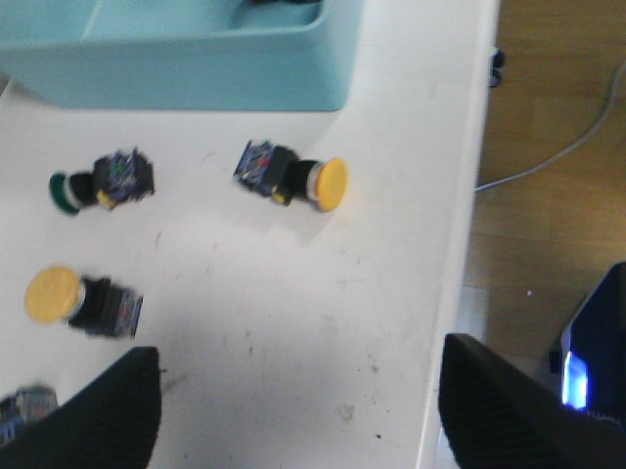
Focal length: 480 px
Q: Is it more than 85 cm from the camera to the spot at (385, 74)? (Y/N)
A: N
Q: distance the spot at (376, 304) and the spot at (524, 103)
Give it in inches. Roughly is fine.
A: 42 in
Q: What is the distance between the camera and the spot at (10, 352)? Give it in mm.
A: 377 mm
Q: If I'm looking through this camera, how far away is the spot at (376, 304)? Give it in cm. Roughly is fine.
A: 31 cm
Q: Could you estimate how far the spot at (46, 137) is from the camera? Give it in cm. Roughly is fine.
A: 46 cm
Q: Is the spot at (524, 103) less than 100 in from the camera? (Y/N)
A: Y
